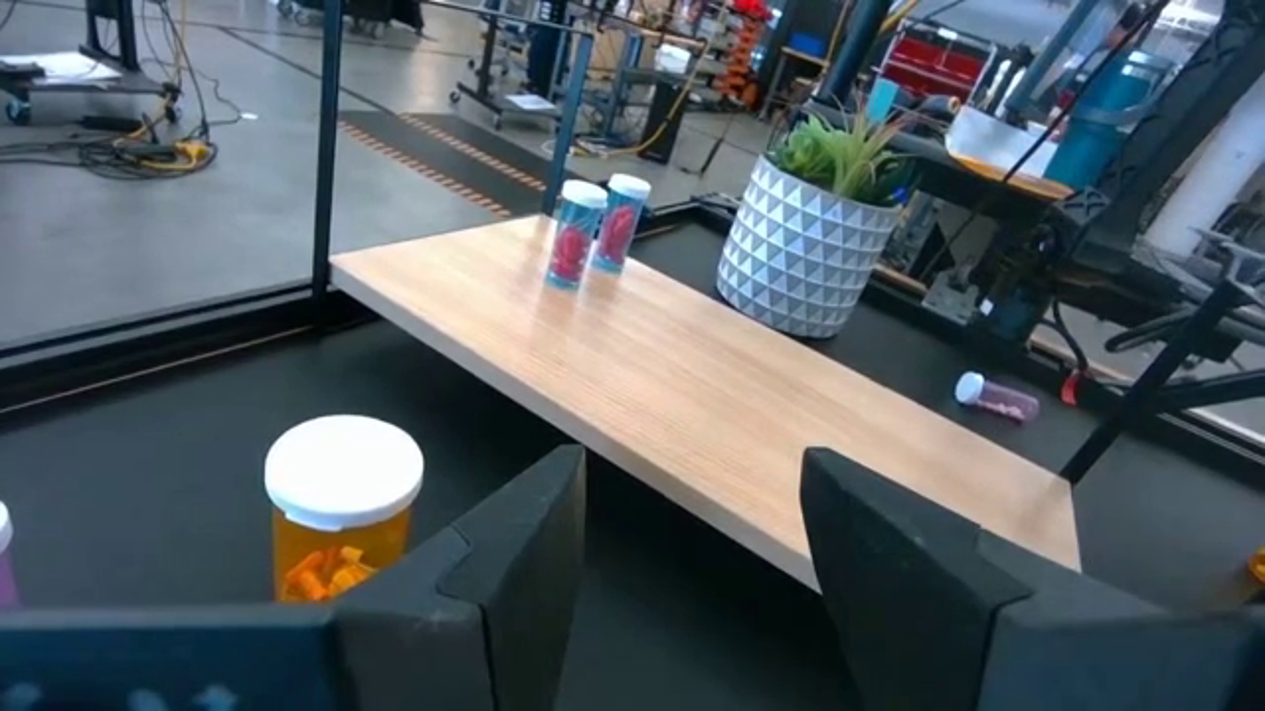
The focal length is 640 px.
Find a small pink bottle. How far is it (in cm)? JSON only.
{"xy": [977, 394], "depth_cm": 56.5}
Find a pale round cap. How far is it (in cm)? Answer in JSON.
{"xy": [344, 457], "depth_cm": 19.4}
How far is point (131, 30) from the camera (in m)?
2.05
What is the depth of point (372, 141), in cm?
237.6
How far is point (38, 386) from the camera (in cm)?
28.9
